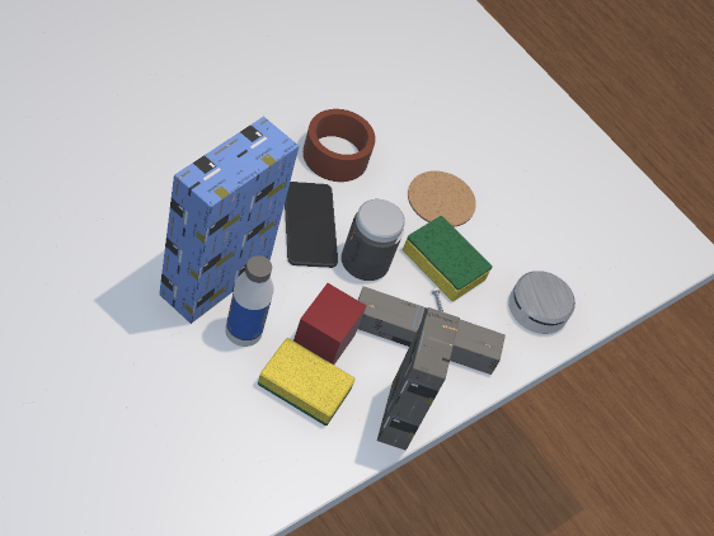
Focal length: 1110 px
- distance from camera to the coaster at column 441, row 197?
Options: 1.6 m | 0.9 m
- 1.6 m
- Give the depth of the point at column 101, row 353 relative to the camera.
Options: 2.2 m | 0.8 m | 3.5 m | 1.3 m
- 1.3 m
- the block at column 329, row 323 or the point at column 571, row 436 nearer to camera
Options: the point at column 571, row 436 | the block at column 329, row 323
- the block at column 329, row 323
- Can you tell how far the can at column 541, row 302 is from the camera?
Options: 2.5 m | 1.5 m | 4.0 m
- 1.5 m
- If you measured straight from the point at column 101, row 353 to the block at column 329, row 323 with a ruler, what would you get?
Options: 0.3 m | 0.1 m
- 0.3 m
- How far from the camera would you say the sponge at column 306, row 381 is?
Options: 1.4 m | 2.8 m | 5.6 m
- 1.4 m
- What's the z-distance of the point at column 404, row 302 from the camera?
Options: 3.7 m | 1.4 m | 2.3 m
- 1.4 m
